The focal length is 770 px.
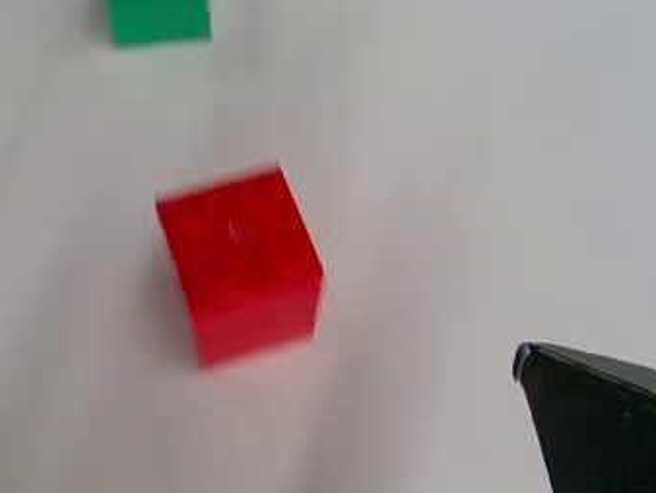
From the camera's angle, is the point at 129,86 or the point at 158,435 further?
the point at 129,86

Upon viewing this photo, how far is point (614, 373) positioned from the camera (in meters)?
0.087

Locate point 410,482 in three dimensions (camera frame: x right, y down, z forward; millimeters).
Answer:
(20, 56, 184)

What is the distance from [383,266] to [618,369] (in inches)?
5.05

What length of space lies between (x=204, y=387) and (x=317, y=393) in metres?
0.029

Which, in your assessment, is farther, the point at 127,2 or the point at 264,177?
the point at 127,2

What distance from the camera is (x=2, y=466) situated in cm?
17.5

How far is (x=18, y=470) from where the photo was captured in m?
0.176

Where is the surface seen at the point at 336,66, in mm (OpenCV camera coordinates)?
(2, -57, 256)

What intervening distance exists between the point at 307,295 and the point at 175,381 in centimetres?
4.5

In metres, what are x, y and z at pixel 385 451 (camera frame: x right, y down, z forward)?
(0.014, 0.050, 0.188)

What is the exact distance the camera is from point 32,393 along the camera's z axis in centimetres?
18.7

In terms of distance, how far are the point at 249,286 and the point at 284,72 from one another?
10.6cm

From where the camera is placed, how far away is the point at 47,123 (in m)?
0.236

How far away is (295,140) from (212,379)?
0.082 m

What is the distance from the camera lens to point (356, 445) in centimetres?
18.8

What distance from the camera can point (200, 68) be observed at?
252mm

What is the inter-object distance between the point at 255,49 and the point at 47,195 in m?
0.085

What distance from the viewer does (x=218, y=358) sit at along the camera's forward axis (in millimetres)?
190

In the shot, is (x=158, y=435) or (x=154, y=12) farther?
(x=154, y=12)

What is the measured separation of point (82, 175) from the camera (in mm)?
226
